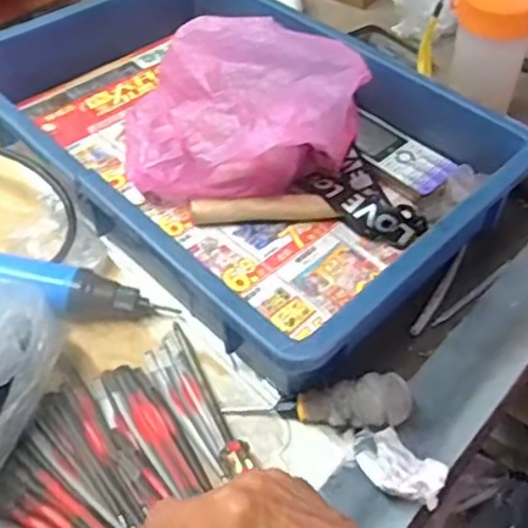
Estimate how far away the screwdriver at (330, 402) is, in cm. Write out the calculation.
Edges: (226, 416), (409, 387)
True size across the view ≈ 11.6 cm
Size in the image = √((409 - 226)² + (416 - 387)²) = 185 px
Focal length ≈ 700 px
Distance from the camera = focal length · true size / size in the image = 700 · 11.6 / 185 = 43.9 cm
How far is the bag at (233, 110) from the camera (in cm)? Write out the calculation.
Edges: (126, 111), (357, 110)
True size across the view ≈ 18.8 cm
Size in the image = √((357 - 126)² + (111 - 110)²) = 231 px
Distance from the camera = focal length · true size / size in the image = 700 · 18.8 / 231 = 57.0 cm
